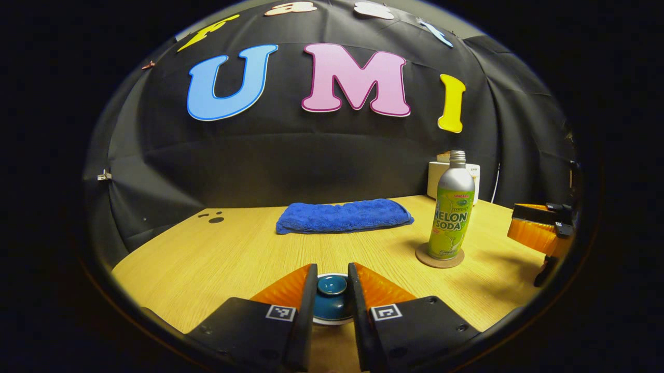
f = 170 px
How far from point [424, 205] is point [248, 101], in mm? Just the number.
653
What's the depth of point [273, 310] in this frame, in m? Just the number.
0.060
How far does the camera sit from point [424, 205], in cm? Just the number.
47.0
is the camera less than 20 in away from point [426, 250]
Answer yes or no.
yes
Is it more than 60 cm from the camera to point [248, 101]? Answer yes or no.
no
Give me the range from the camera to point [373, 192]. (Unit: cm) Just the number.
53.5
